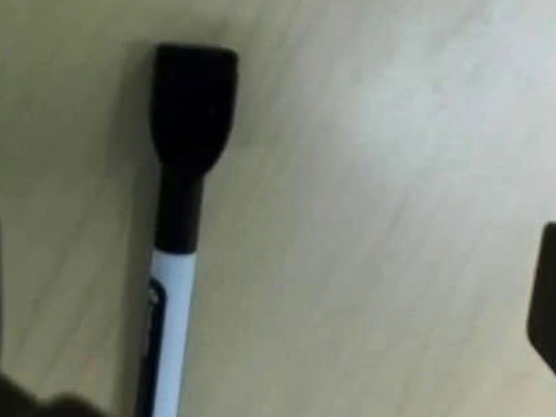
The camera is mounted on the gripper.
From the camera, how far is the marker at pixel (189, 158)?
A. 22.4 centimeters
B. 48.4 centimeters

A

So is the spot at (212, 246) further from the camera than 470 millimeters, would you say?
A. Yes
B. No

B

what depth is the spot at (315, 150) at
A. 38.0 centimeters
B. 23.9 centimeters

B

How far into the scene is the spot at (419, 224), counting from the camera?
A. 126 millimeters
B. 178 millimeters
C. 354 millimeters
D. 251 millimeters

D

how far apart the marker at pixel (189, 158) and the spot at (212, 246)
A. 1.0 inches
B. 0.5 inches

A

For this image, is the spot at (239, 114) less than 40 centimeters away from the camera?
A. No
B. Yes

B

